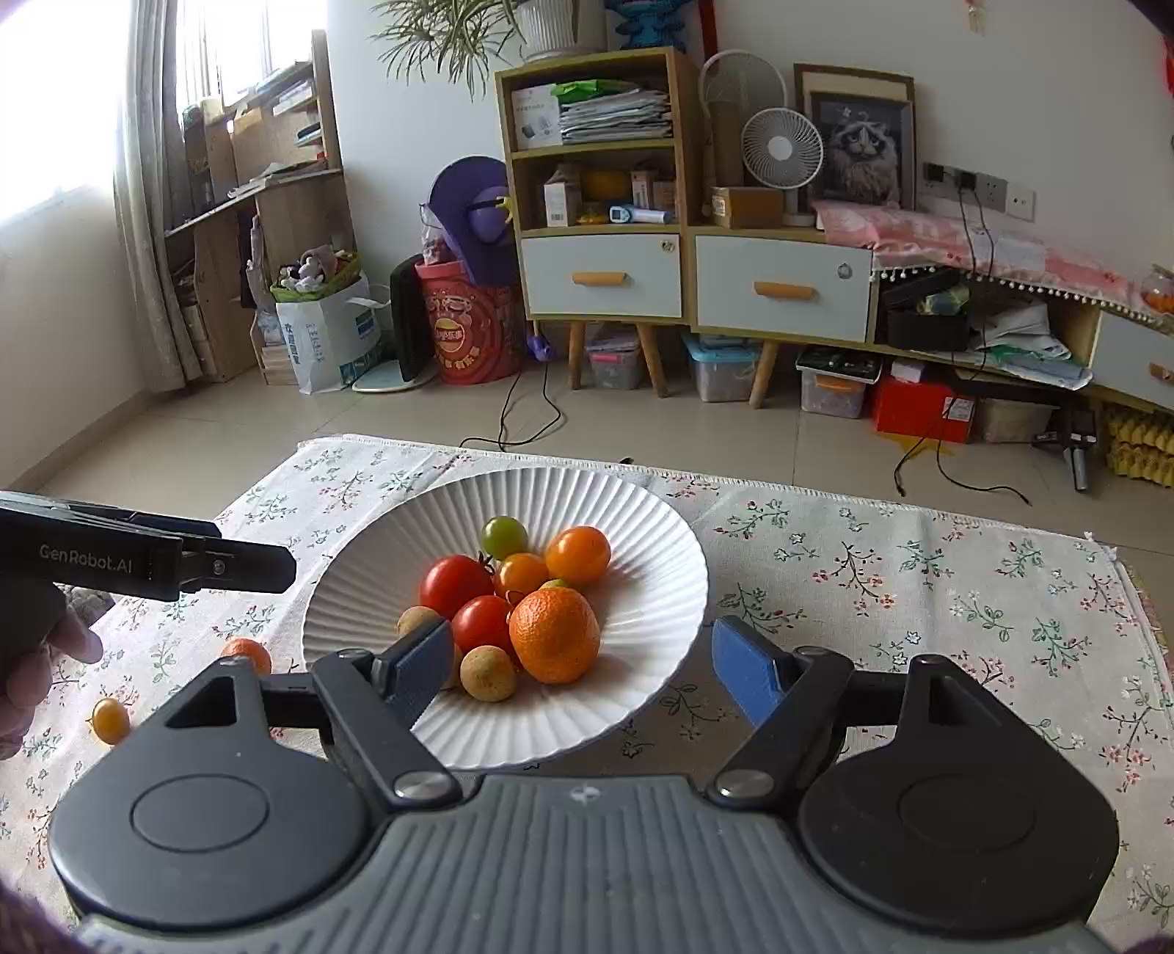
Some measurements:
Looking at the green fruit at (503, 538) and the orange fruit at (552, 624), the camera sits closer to the orange fruit.
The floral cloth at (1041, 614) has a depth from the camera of 9.5 in.
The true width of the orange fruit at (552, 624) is 1.5 in.
